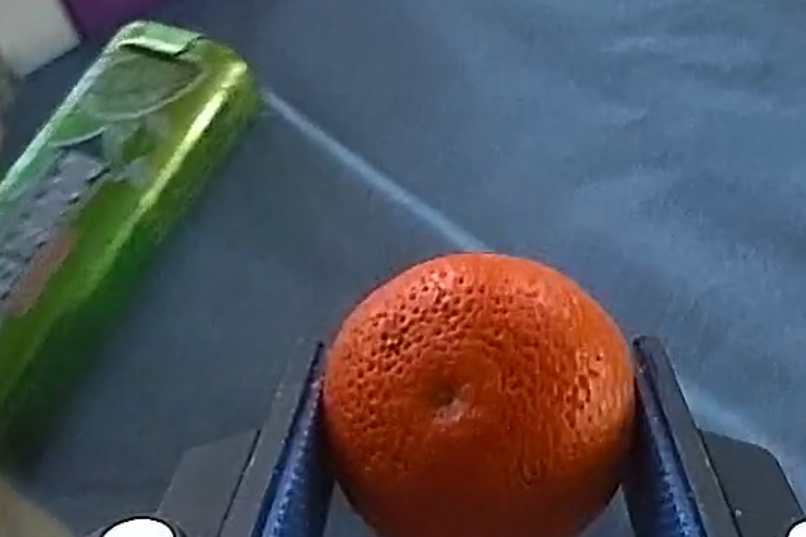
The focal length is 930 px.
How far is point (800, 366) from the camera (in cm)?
12.0
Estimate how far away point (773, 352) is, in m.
0.121
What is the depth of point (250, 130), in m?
0.157
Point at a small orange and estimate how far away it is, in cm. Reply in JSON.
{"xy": [479, 428], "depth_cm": 9.3}
